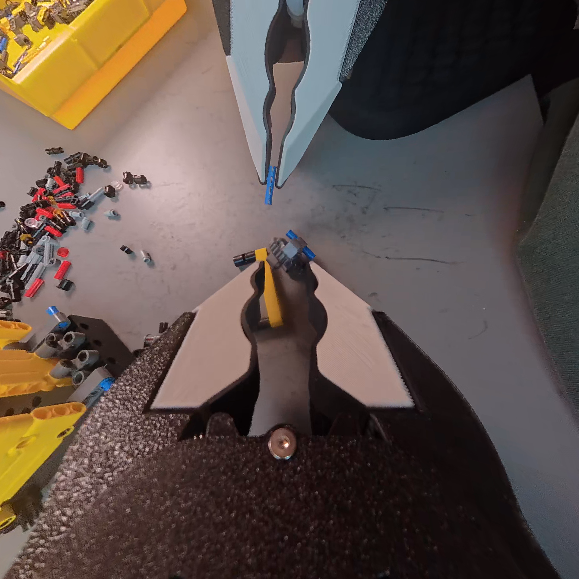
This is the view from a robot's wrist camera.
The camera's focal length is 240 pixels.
The 3D distance between the flat yellow plastic beam at (271, 291) and the spot at pixel (370, 179) comes to 110 mm.
Of the pair the spot at pixel (59, 58) and the flat yellow plastic beam at (271, 291), the one farther out is the spot at pixel (59, 58).
Of the spot at pixel (334, 389) and the spot at pixel (561, 542), the one in front from the camera's view is the spot at pixel (334, 389).
Measured in 3D, the distance from the spot at pixel (93, 477) to the spot at pixel (561, 542) is 189 mm.
From the viewpoint of this photo, the spot at pixel (441, 356) is 139 mm away.
The distance between the lens and the spot at pixel (93, 477) is 50 mm.
In the depth comparison of the spot at pixel (72, 418) and the spot at pixel (370, 179), the closer one is the spot at pixel (72, 418).
